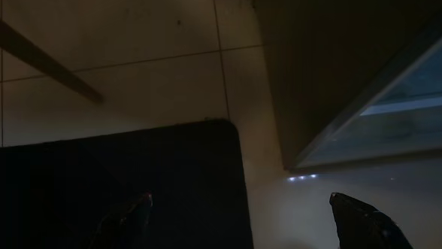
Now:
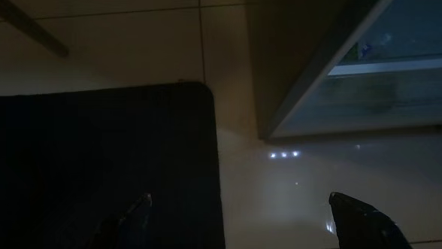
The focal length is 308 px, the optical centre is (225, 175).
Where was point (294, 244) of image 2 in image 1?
out of view
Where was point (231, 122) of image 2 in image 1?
[256, 154]
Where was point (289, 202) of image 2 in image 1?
[317, 229]
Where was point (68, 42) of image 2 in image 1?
[102, 90]
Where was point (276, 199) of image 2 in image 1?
[304, 226]
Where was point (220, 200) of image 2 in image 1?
[251, 229]
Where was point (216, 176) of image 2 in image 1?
[246, 206]
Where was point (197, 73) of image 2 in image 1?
[221, 111]
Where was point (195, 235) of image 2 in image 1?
out of view
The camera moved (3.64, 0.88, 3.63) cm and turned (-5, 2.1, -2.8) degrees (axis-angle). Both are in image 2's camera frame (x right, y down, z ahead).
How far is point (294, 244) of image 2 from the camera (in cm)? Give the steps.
Same point in image 1: out of view, so can't triangulate
Depth by eye ~ 62.5 cm
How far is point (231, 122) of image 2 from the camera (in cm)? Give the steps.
Same point in image 1: (256, 154)
Lens distortion: small
Without the rotation = (256, 154) rotated by (5, -2.1, 2.8) degrees = (247, 128)
Parallax in x = 247 - 231 = 16 px
Pixels from centre = 247 - 225 = 22 px
Depth = (focal length * move right - pixels from centre * move ahead) / parallax = (308 * 3.64 - 22 * 3.63) / 16 = (1121.12 - 79.86) / 16 = 1041.26 / 16 = 65.1 cm
